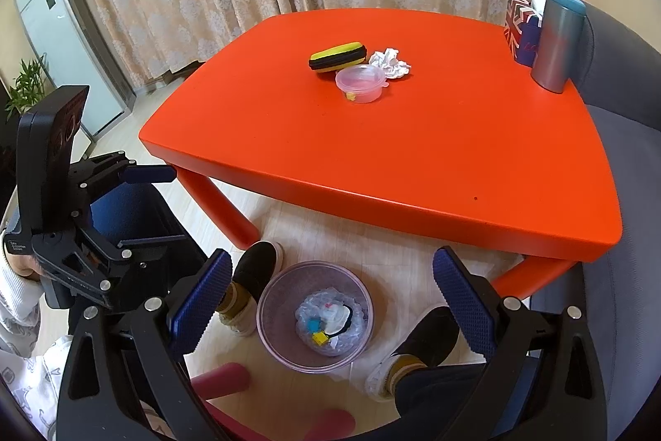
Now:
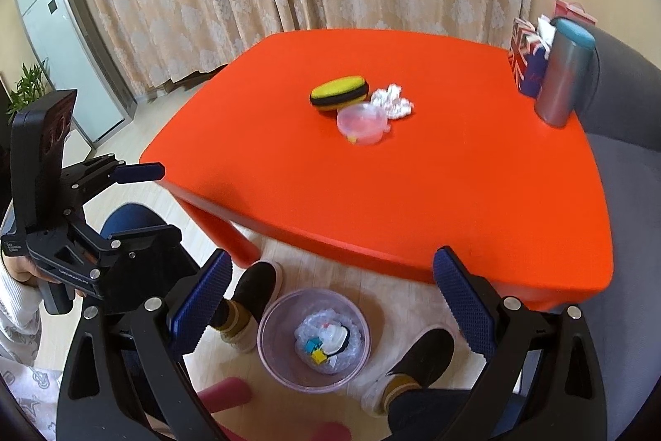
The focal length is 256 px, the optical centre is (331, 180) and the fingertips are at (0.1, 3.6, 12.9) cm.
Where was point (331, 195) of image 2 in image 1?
[331, 146]
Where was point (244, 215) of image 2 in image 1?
[242, 170]
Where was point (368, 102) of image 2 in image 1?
[366, 64]
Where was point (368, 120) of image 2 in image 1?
[366, 79]
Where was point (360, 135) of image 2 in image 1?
[359, 92]
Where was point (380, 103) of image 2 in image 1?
[378, 64]
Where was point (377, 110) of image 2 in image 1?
[375, 70]
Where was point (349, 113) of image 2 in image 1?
[348, 73]
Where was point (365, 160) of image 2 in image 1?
[364, 116]
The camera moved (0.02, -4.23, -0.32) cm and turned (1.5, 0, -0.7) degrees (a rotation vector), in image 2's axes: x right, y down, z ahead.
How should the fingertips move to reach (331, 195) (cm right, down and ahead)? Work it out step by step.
Match in image 1: (331, 146)
Lens distortion: small
Without the rotation = (331, 146) rotated by (-1.5, 0, 0.7) degrees = (331, 153)
Shift in y = 153 − 195 = -42 px
Pixels from centre = 153 − 180 = -27 px
Depth = (focal length × move down − pixels from centre × move ahead) ÷ shift = (256 × (-4.23) − (-27) × (-0.32)) ÷ (-42) = (-1082.88 − 8.64) ÷ (-42) = -1091.52 ÷ (-42) = 26.0 cm
Right of the camera = (x − centre x) × depth ÷ focal length = (331 − 331) × 26.0 ÷ 256 = 0.0 cm
Down from the camera = (y − centre y) × depth ÷ focal length = (195 − 180) × 26.0 ÷ 256 = 1.5 cm
Offset = (right, down, depth) − fingertips = (0.0, 1.5, 26.0) − (0.1, 3.6, 12.9) = (-0.1, -2.1, 13.1) cm
Between the fingers? no
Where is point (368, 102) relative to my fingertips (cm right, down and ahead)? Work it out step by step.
Match in image 1: (366, 64)
Lens distortion: too large to triangulate
Depth by eye ≈ 31.4 cm
Right of the camera ≈ 4.8 cm
Down from the camera ≈ -10.0 cm
Offset = (right, down, depth) − fingertips = (4.8, -10.0, 31.4) − (0.1, 3.6, 12.9) = (4.7, -13.6, 18.5) cm
Between the fingers? no
